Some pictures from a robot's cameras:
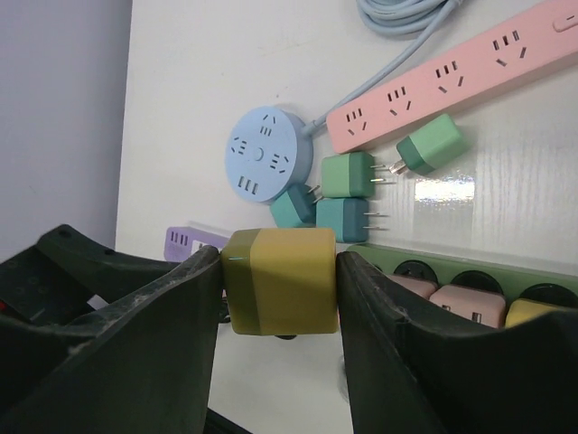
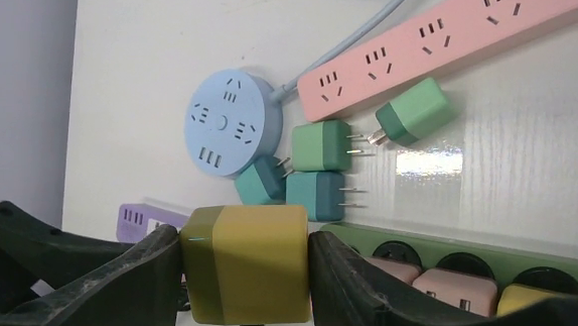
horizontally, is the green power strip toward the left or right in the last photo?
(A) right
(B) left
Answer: A
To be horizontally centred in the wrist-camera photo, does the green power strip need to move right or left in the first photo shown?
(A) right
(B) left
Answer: B
